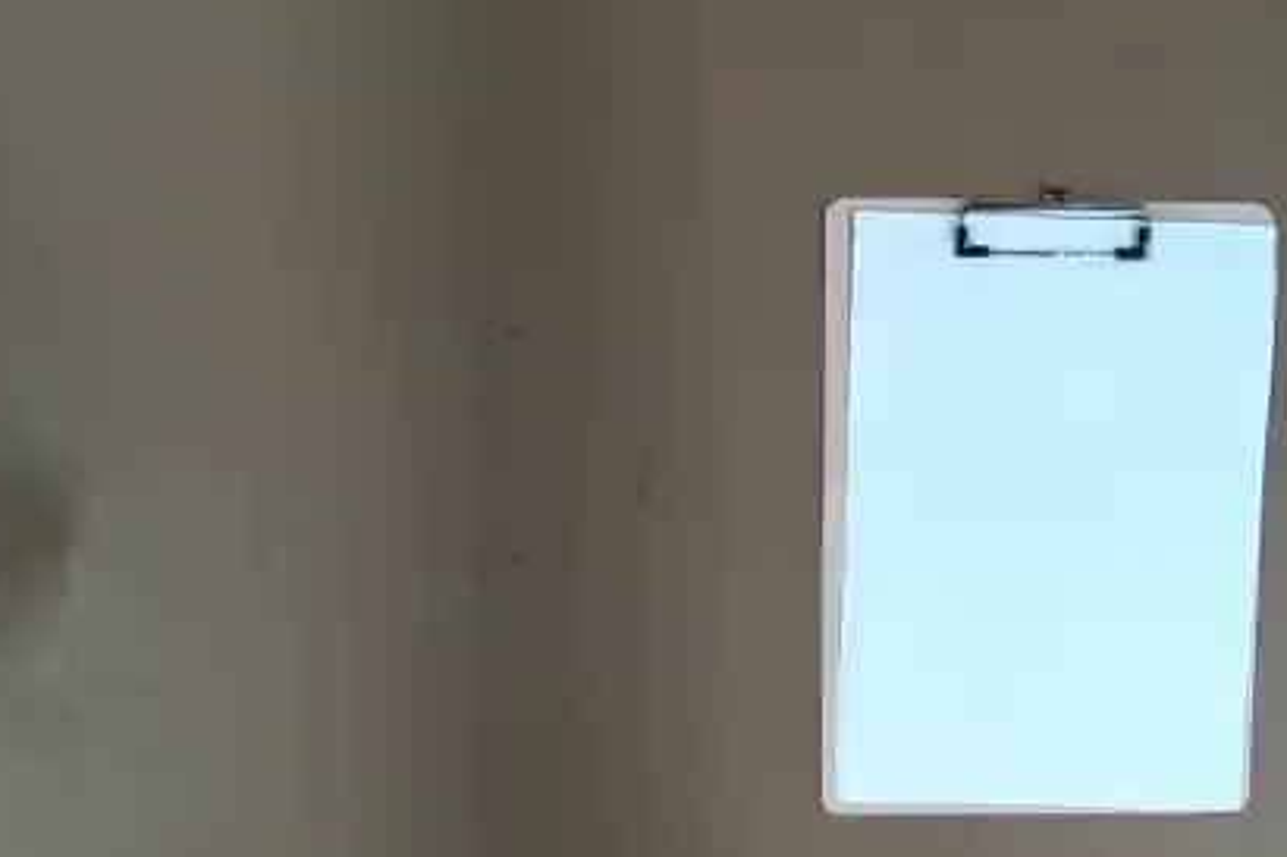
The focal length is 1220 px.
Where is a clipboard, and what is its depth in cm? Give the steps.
Position in the image: (1053, 513)
Opposite edges: (1050, 205), (1050, 814)
Span in pixels = 814 − 205 = 609 px
Real span ≈ 30.7 cm
Distance = focal length × real span / span in pixels = 1220 × 30.7 / 609 = 61.5 cm
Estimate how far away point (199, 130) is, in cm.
58.7
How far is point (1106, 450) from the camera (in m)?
0.61
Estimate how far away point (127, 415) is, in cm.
60.0
